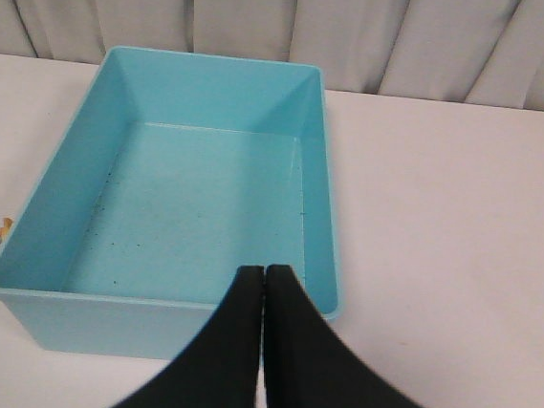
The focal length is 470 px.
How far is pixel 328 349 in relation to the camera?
7.8cm

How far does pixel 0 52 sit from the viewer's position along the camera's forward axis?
649 mm

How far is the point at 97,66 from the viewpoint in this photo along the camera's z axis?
65.8cm

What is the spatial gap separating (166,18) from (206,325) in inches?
23.19

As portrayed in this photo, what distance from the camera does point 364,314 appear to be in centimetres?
43.8

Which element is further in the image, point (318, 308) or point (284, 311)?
point (318, 308)

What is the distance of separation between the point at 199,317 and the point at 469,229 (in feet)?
1.086

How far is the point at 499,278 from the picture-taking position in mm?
484

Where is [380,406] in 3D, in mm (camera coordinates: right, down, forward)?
(14, 26, 62)

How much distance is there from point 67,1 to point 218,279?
41.3 centimetres

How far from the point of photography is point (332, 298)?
343 millimetres

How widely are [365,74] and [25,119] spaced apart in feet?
1.456

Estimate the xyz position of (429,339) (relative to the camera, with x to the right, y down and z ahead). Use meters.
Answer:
(0.141, 0.121, 0.431)

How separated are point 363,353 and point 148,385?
1.229 feet

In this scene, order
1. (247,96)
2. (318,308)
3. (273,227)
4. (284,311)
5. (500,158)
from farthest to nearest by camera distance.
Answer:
(500,158), (247,96), (273,227), (318,308), (284,311)

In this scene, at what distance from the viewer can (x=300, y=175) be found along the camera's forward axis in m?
0.545

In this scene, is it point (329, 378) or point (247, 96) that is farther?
point (247, 96)

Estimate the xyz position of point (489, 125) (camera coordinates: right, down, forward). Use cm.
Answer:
(29.7, -10.7, 64.9)

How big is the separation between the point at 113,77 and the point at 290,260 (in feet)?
0.894

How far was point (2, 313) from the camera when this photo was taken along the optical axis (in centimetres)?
40.0

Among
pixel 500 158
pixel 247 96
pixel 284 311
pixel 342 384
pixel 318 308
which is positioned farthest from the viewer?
pixel 500 158

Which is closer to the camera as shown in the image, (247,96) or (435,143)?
(247,96)

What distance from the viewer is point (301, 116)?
1.839 ft
